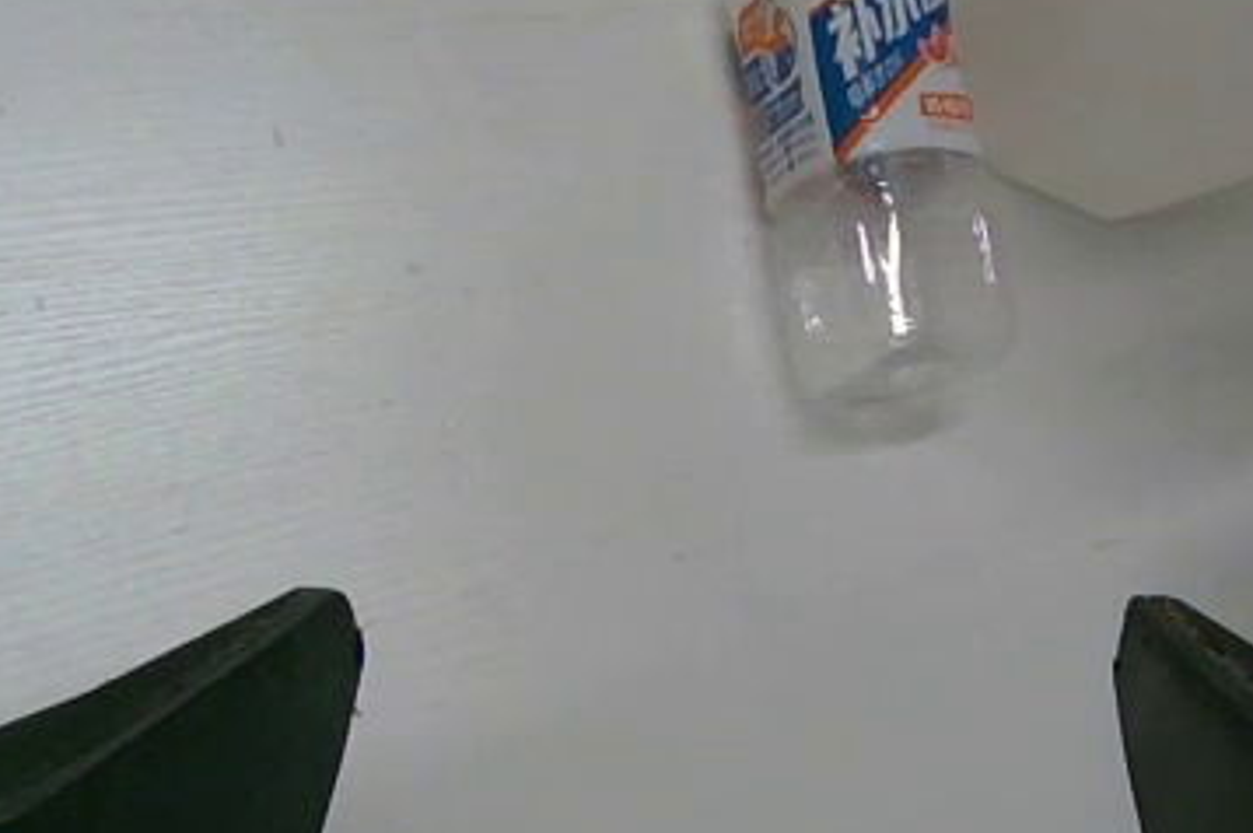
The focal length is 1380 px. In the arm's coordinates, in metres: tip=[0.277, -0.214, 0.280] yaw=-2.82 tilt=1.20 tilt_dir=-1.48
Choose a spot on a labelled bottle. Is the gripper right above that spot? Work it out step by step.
Labelled bottle: pixel (862, 120)
Where the gripper would land: (272, 741)
Gap right in the picture ≈ 0.147 m
Gap up in the picture ≈ 0.192 m
Picture right, in the arm's axes = (cos(yaw), sin(yaw)) = (cos(-2.82), sin(-2.82)) = (-0.949, -0.316)
Picture up, in the arm's axes = (-sin(yaw), cos(yaw)) = (0.316, -0.949)
Move = gap right · picture right + gap up · picture up = 0.147 · (-0.949, -0.316) + 0.192 · (0.316, -0.949) = (-0.079, -0.229) m
Target = tip + move = (0.277, -0.214) + (-0.079, -0.229) = (0.198, -0.443) m
Distance to move = √((-0.079)² + (-0.229)²) = 0.242 m
Lined up (within 0.02 m)? 0.242 ≥ 0.02, so no
